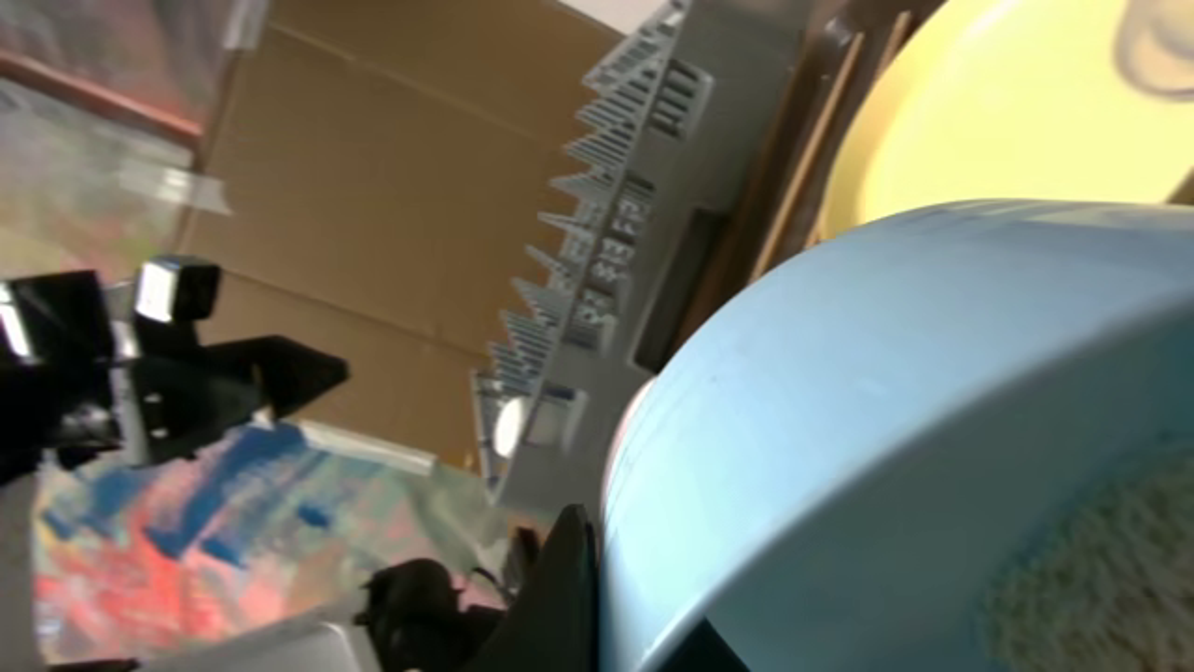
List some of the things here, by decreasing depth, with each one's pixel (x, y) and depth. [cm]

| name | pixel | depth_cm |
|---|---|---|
| brown cardboard panel | [517, 62] | 99.1 |
| brown cardboard panel | [351, 187] | 95.9 |
| gray dish rack | [678, 118] | 49.0 |
| yellow plate | [1064, 99] | 24.0 |

